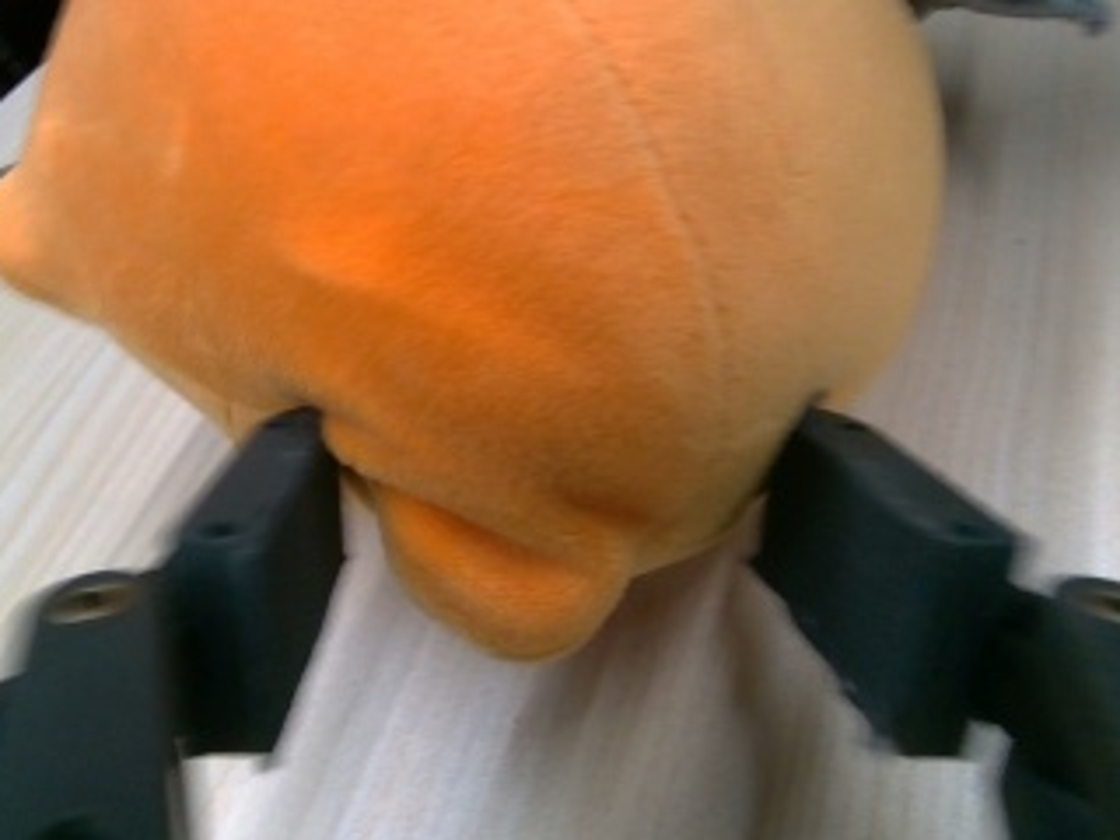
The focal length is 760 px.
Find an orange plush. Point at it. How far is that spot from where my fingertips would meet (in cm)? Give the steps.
Where the fingertips would meet: at (558, 470), depth ≈ 11.4 cm
Orange plush: at (533, 229), depth ≈ 6.9 cm
Ahead = object depth − fingertip depth = 6.9 − 11.4 = -4.5 cm
Right of the fingertips ≈ -0.6 cm
Down from the fingertips ≈ -2.5 cm
Total distance = √(ahead² + right² + down²) = √((-4.5)² + (-0.6)² + (-2.5)²) = 5.2 cm
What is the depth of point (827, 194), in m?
0.087
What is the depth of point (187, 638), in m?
0.070
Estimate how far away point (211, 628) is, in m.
0.069
